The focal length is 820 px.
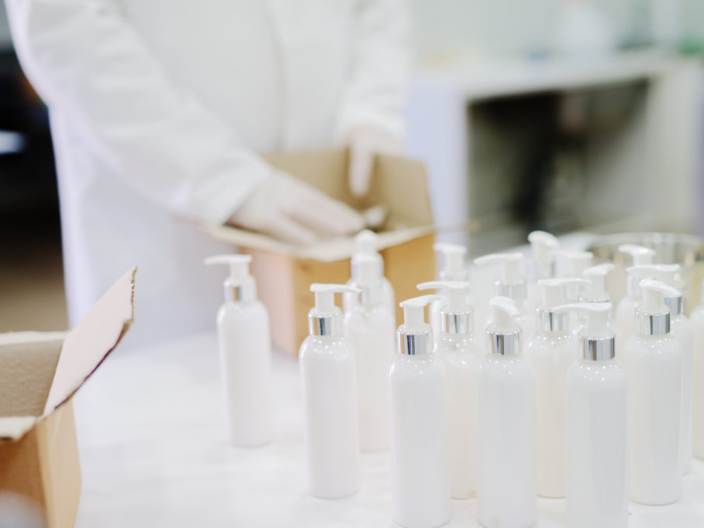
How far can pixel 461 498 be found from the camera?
72cm

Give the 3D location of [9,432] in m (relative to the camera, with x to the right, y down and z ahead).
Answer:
(-0.24, 0.12, 0.57)

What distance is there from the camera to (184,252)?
53.9 inches

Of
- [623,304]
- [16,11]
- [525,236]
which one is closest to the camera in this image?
[623,304]

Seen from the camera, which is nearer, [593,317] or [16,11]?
[593,317]

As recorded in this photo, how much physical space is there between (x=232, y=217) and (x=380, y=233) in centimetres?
25

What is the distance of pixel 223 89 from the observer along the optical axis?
135cm

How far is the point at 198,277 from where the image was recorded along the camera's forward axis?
1374 millimetres

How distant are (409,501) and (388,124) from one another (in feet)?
3.13

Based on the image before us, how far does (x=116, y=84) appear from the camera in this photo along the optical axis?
3.93ft

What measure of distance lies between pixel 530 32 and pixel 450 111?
3.89 ft

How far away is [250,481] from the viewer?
789mm

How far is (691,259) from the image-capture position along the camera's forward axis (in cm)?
102

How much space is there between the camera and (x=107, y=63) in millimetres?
1189

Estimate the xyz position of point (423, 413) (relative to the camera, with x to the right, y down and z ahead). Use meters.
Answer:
(0.06, 0.12, 0.65)

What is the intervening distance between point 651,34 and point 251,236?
3.43 meters

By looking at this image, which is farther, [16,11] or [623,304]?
[16,11]

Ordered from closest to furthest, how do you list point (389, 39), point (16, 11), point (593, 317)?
point (593, 317)
point (16, 11)
point (389, 39)

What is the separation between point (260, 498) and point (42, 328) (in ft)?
9.55

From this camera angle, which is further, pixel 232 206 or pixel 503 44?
pixel 503 44

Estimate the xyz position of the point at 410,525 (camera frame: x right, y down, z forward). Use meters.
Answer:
(0.05, 0.22, 0.68)

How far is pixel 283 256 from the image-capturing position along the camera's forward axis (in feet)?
3.54

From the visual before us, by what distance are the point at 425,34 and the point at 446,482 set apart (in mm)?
3135
